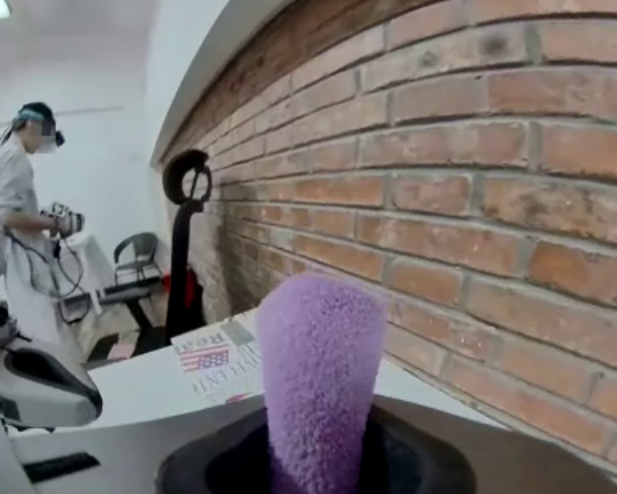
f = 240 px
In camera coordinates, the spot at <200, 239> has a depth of 134 centimetres.
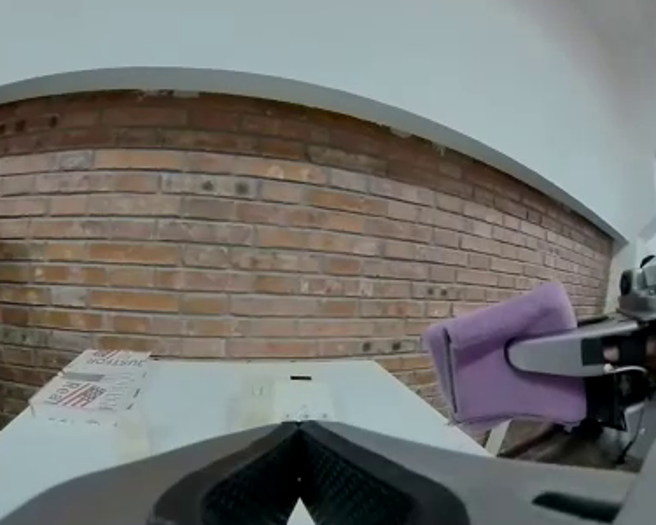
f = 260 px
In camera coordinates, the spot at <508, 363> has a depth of 19 centimetres.
